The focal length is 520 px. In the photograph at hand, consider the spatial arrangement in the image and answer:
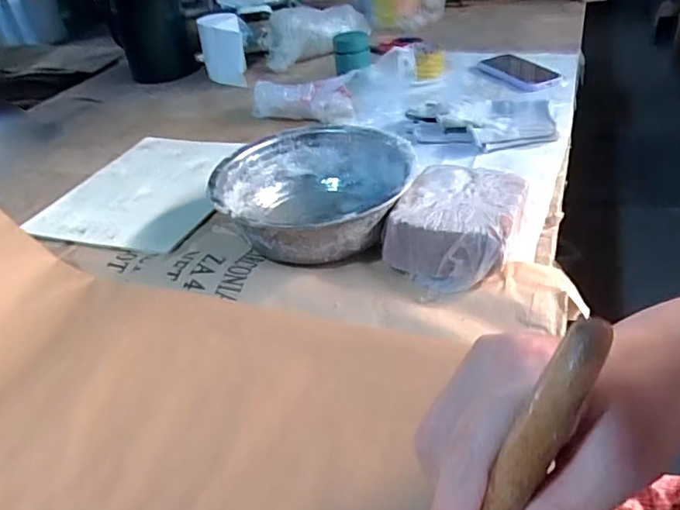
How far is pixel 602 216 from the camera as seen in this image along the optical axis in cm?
177.9

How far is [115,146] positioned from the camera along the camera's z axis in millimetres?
912

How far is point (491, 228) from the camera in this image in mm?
468

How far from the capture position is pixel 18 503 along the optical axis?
0.33m

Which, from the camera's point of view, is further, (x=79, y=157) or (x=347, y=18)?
(x=347, y=18)

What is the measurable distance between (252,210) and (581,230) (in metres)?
1.38

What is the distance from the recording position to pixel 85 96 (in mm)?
1149

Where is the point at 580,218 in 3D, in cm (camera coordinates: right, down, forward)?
(80.4, -12.3, 174.4)

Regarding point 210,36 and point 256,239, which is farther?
point 210,36

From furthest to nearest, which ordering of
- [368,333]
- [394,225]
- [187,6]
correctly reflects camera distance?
[187,6] → [394,225] → [368,333]

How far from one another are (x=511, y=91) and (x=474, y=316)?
54.2 cm

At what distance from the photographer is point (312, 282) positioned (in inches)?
20.46

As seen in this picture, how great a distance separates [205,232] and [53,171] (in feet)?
1.28

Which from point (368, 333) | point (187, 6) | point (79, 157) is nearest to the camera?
point (368, 333)

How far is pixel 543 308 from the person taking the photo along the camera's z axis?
45.2 centimetres

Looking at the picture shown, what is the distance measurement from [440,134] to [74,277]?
1.713ft

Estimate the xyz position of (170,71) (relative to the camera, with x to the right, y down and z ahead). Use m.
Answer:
(-0.414, -0.448, 1.275)

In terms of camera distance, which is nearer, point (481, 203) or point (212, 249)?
point (481, 203)

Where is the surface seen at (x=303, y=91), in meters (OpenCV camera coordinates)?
(-0.061, -0.276, 0.877)

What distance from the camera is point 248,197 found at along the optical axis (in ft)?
2.09

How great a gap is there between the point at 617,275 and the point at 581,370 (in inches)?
64.14

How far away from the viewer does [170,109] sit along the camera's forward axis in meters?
1.03

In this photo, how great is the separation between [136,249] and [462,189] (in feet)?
1.24
